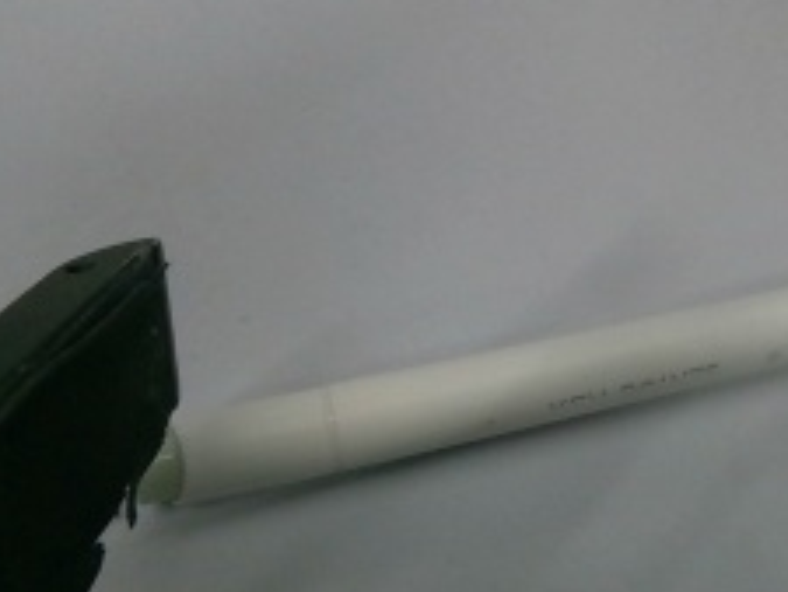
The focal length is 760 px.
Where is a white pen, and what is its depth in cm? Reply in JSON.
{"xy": [509, 394], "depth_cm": 11.5}
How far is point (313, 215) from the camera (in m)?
0.140
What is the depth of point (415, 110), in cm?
15.3
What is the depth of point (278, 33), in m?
0.161
